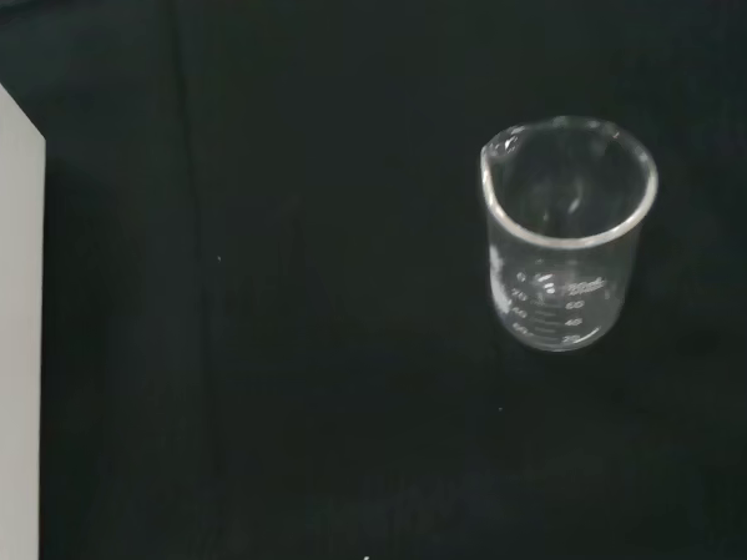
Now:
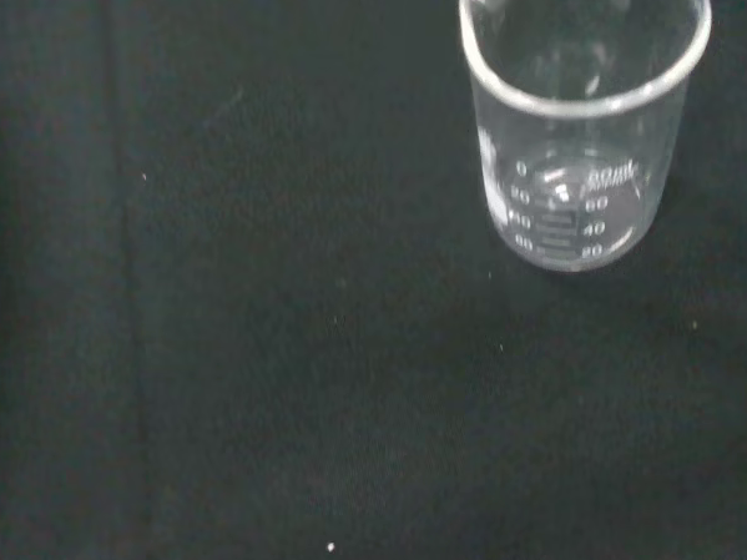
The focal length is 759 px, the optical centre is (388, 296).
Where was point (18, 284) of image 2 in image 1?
[117, 344]
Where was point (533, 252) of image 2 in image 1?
[526, 336]
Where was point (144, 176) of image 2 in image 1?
[219, 258]
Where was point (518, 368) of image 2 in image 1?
[514, 425]
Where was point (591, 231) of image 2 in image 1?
[571, 323]
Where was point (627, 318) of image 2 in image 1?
[598, 390]
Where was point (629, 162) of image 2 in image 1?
[598, 279]
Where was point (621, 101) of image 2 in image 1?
[593, 239]
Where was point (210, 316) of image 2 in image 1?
[273, 375]
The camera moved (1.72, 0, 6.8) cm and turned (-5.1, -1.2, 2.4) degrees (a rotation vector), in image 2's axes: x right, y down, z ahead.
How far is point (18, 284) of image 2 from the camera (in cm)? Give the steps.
Same point in image 1: (117, 344)
Lens distortion: small
Corrected for the turn = (117, 344) rotated by (5.1, 1.2, -2.4) degrees = (136, 287)
Parallax in x = 136 - 18 = 118 px
Pixels from centre = 136 - 388 = -252 px
Depth = (focal length * move right - pixels from centre * move ahead) / parallax = (759 * 1.72 - (-252) * 6.8) / 118 = (1305.48 - (-1713.6)) / 118 = 3019.08 / 118 = 25.6 cm
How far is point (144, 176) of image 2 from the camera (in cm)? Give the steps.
Same point in image 1: (219, 258)
Lens distortion: small
Corrected for the turn = (219, 258) rotated by (5.1, 1.2, -2.4) degrees = (231, 197)
Parallax in x = 231 - 144 = 87 px
Pixels from centre = 231 - 388 = -157 px
Depth = (focal length * move right - pixels from centre * move ahead) / parallax = (759 * 1.72 - (-157) * 6.8) / 87 = (1305.48 - (-1067.6)) / 87 = 2373.08 / 87 = 27.3 cm
